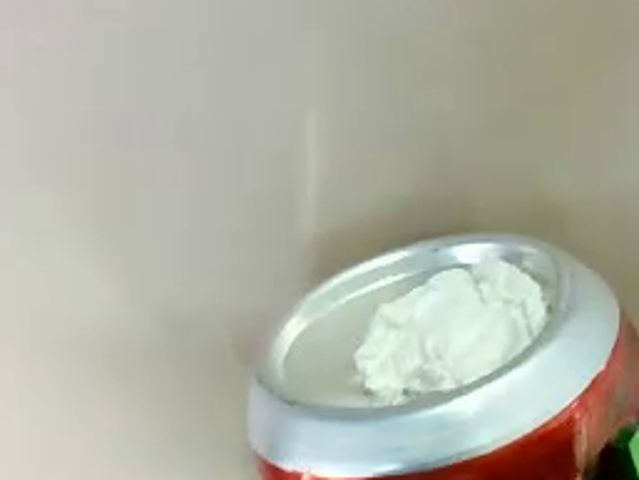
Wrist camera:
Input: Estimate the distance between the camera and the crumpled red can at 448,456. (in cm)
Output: 10.9 cm or so.
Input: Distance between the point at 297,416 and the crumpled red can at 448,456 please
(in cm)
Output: I get 2.2 cm.
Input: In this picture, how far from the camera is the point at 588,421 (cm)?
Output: Its depth is about 11.5 cm.
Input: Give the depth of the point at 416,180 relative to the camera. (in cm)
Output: I'd estimate 13.5 cm.
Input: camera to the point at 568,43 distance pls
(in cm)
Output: The camera is 12.5 cm from the point at 568,43.
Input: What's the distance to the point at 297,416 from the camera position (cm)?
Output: It's about 11.9 cm away.
